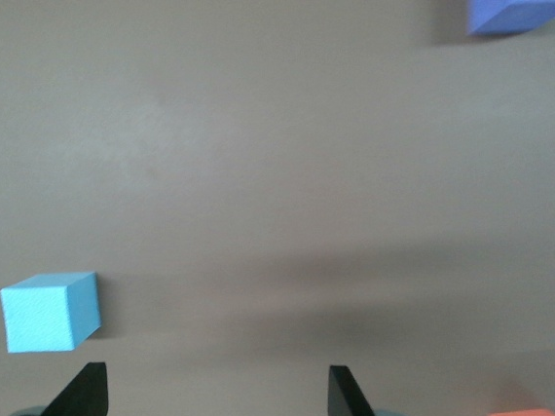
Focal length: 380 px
Quick one: depth of the blue block near 491,17 (cm)? Format: JSON
Answer:
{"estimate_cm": 32.7}
need the TCP aimed at the blue block near 491,17, camera frame up or down? Format: JSON
Answer:
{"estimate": "up"}
Along the direction of approach, how far does the small matte sky-blue cube near 52,314 lie ahead of the tips (cm)? Format: JSON
Answer:
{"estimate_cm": 16.9}
How far left/right must the TCP travel to sit in line with the blue block near 491,17 (cm)? Format: JSON Positive means right.
Answer:
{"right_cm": 22.7}
Should the hand be moved left or right to match up with the small matte sky-blue cube near 52,314? Format: JSON
Answer:
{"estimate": "left"}
